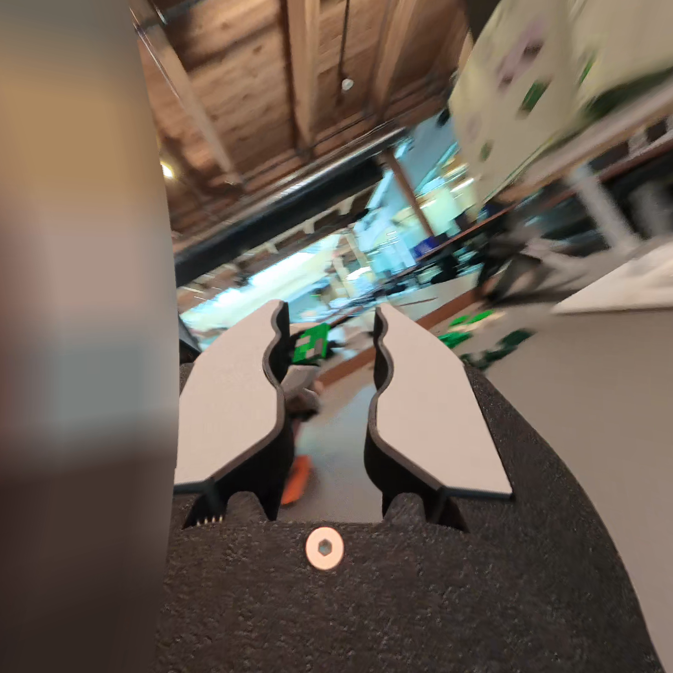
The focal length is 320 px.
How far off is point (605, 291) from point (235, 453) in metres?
0.464

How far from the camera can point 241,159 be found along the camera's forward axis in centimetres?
448.5

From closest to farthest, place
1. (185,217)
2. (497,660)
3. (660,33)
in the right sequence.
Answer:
(497,660) → (660,33) → (185,217)

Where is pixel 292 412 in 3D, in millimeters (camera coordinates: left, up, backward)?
(47, -77, -324)

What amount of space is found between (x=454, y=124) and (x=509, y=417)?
0.552 m

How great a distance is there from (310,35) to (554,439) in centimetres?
393.8

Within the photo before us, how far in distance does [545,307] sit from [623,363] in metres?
0.228

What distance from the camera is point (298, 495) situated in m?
0.304

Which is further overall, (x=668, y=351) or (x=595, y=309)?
(x=595, y=309)

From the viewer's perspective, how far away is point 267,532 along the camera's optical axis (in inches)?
2.03

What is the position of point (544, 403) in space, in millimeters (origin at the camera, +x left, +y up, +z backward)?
(-158, -51, -250)

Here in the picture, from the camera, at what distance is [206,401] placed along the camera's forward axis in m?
0.079

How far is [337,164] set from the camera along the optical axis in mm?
4833

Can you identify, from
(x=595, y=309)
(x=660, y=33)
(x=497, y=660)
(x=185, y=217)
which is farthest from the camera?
(x=185, y=217)

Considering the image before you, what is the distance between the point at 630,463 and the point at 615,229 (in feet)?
1.085

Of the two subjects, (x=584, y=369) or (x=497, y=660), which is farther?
(x=584, y=369)

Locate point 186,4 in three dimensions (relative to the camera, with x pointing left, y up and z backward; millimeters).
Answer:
(950, 2091, -1909)

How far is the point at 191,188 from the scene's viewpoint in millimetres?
4188

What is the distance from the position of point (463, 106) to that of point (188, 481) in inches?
22.35

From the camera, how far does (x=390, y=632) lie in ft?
0.140

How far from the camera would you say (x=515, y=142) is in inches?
14.64

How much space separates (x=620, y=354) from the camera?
0.845ft

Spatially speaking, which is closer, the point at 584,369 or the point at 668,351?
the point at 668,351
